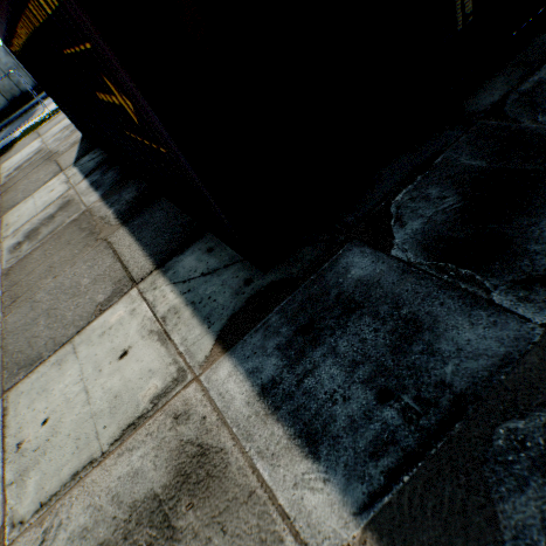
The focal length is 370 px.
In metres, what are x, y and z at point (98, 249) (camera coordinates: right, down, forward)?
(-2.82, -0.34, 6.33)

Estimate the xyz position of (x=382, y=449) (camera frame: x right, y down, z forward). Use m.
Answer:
(0.69, 1.11, 2.21)

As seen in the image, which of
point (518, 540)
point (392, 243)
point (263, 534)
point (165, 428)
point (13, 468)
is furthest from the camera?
point (13, 468)

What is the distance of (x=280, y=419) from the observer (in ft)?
8.81

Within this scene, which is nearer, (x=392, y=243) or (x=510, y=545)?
(x=510, y=545)

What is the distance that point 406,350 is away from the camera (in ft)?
8.56

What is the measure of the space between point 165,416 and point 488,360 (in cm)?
259

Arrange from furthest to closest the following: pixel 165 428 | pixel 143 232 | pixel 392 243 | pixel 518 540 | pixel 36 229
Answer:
pixel 36 229 → pixel 143 232 → pixel 392 243 → pixel 165 428 → pixel 518 540

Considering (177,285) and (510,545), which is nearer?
(510,545)

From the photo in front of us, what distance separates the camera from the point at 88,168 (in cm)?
1009

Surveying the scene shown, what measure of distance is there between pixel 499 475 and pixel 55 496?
3.47m

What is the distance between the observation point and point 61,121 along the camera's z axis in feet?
58.0

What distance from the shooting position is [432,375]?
2.39 metres

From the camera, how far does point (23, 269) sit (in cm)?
728

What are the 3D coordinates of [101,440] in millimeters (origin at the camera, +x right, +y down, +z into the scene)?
(-1567, 1546, 3367)

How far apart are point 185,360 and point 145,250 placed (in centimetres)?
247

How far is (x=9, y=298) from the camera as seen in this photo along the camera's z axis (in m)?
6.63

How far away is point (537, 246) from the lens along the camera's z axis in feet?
8.90

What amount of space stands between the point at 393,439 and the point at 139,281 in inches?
152

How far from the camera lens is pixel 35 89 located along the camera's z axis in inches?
1247

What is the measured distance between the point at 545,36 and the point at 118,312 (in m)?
6.12

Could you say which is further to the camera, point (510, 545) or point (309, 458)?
point (309, 458)

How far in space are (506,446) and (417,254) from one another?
1.68 meters
